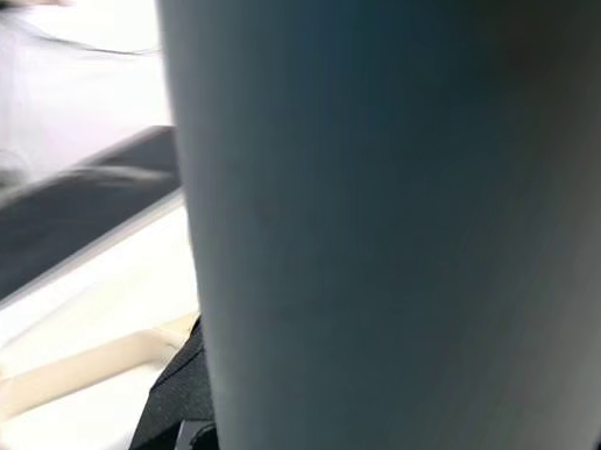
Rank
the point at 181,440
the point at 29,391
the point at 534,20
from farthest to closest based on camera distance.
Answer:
the point at 29,391, the point at 181,440, the point at 534,20

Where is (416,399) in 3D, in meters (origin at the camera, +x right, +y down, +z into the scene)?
(0.013, 0.020, 0.054)

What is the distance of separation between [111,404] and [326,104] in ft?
1.005

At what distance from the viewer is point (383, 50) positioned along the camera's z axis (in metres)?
0.041

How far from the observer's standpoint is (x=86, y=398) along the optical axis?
29.9 centimetres

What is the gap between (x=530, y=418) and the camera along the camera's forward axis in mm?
55

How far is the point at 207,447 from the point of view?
66 mm

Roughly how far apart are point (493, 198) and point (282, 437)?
41 mm

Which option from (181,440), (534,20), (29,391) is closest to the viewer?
(534,20)

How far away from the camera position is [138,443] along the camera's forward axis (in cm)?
6.5

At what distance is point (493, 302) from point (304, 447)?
31mm

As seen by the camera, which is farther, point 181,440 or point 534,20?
point 181,440

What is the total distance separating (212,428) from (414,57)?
5.5 centimetres

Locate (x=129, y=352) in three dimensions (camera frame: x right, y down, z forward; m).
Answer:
(-0.121, 0.091, 0.332)

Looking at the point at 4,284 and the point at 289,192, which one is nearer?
the point at 289,192

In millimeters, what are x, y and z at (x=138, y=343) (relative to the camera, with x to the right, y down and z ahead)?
(-117, 85, 338)

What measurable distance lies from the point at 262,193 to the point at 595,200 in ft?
0.105

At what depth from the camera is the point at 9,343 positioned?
0.303 meters

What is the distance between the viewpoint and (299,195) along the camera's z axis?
1.84 inches

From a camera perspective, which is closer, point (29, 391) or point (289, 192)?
point (289, 192)

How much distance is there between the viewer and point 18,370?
29.8 cm

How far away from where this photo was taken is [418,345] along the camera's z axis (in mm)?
50
